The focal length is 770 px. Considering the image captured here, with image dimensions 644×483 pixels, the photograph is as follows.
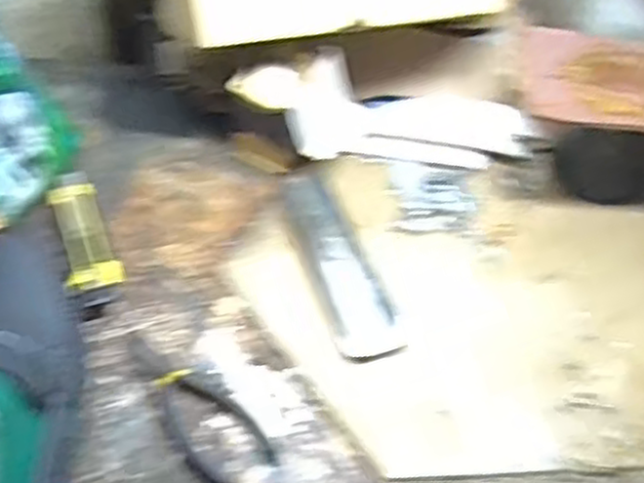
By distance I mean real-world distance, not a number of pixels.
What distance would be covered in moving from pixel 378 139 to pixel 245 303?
0.722ft

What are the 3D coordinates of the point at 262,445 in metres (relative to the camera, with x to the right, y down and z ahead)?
(-0.042, 0.146, 0.537)

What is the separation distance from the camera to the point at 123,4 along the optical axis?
885 millimetres

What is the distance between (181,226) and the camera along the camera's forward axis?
26.97 inches

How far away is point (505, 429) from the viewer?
0.560m

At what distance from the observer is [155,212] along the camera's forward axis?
2.268 feet

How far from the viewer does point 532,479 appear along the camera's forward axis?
0.535 meters

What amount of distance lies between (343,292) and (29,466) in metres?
0.277

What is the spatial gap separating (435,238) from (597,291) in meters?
0.144

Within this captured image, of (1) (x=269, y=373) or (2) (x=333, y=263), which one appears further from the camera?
(2) (x=333, y=263)

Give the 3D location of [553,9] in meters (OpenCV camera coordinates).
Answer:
(0.241, -0.238, 0.843)

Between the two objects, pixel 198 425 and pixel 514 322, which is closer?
pixel 198 425

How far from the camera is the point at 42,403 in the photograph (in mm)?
491

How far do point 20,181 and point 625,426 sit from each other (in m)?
0.518

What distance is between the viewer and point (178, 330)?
608 millimetres

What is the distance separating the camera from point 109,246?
649 mm

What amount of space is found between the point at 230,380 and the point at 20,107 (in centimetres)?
28.2

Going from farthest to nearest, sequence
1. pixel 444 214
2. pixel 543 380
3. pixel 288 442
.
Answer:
1. pixel 444 214
2. pixel 543 380
3. pixel 288 442

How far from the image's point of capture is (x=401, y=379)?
586 millimetres

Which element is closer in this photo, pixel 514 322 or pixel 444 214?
pixel 514 322

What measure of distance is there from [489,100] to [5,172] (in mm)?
480

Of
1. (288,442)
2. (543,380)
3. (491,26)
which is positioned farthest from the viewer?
(491,26)

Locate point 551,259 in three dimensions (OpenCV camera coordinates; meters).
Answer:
(0.202, 0.018, 0.688)
